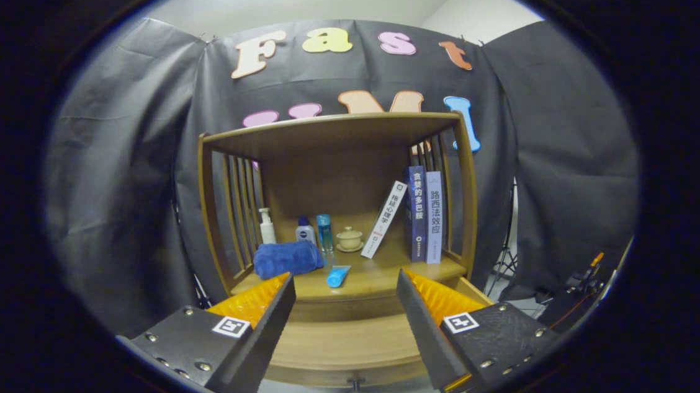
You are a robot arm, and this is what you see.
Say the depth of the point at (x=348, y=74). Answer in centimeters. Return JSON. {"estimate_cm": 71}
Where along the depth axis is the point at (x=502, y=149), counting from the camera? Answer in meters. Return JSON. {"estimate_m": 0.81}
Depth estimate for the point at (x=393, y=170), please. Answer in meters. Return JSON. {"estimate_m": 0.71}
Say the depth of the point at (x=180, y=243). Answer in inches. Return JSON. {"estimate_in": 22}
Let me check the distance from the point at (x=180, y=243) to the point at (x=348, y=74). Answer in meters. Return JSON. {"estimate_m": 1.04}
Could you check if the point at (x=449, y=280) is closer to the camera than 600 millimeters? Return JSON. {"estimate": true}
